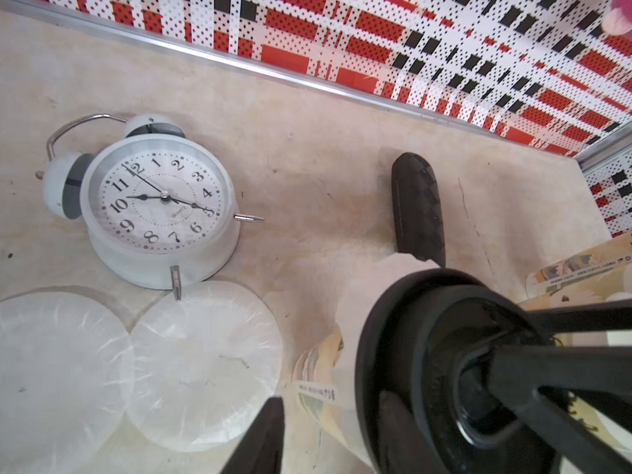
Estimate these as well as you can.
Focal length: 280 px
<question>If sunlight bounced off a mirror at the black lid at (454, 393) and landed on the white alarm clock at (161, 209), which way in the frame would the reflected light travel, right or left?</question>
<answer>left</answer>
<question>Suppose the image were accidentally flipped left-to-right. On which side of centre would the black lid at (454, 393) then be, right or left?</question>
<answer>left</answer>
